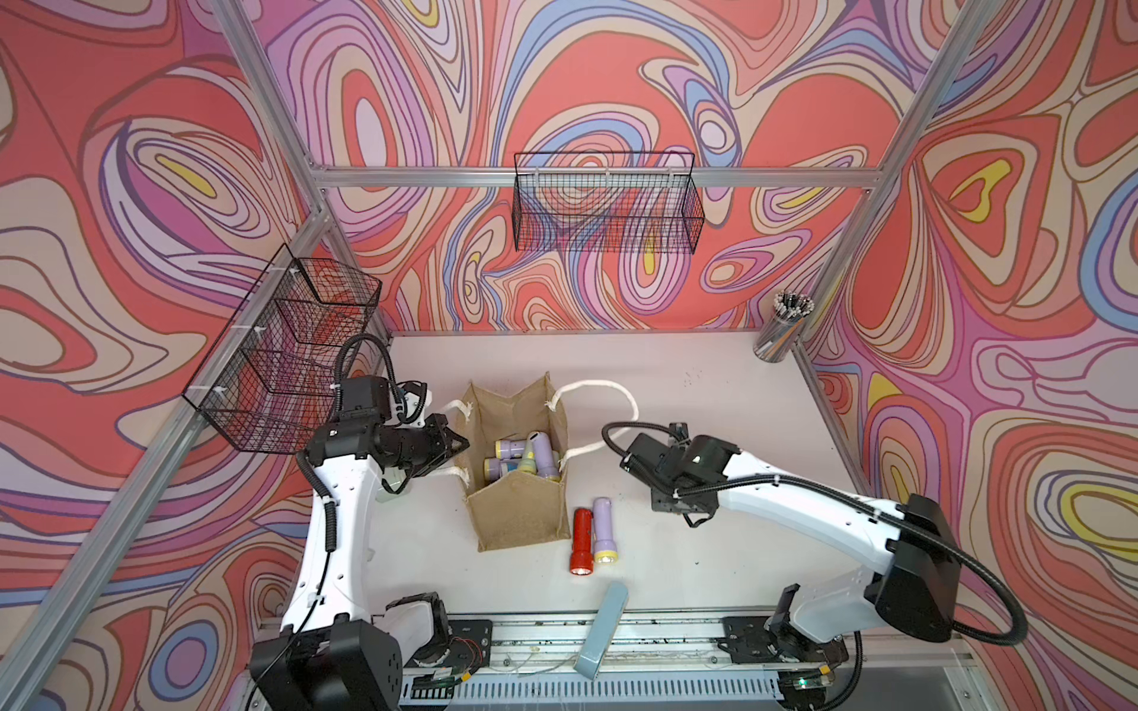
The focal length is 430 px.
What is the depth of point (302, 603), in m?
0.399
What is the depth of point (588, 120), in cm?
84.5
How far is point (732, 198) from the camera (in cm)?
97.4
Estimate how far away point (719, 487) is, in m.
0.521
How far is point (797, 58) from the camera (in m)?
0.776
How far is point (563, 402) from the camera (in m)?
0.795
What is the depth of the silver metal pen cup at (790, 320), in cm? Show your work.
Endpoints: (786, 347), (795, 292)
True size ≈ 13.8 cm
Size in the image = √((795 − 786)² + (347 − 292)²) = 56 px
Depth = focal length × true size / size in the image = 430 × 13.8 / 56 = 106.0 cm
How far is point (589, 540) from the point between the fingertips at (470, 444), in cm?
30.5
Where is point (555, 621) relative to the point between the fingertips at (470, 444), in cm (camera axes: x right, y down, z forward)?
14.7, 32.7, 3.0
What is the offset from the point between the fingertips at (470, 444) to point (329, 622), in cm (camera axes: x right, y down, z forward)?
-3.7, 10.0, -37.0
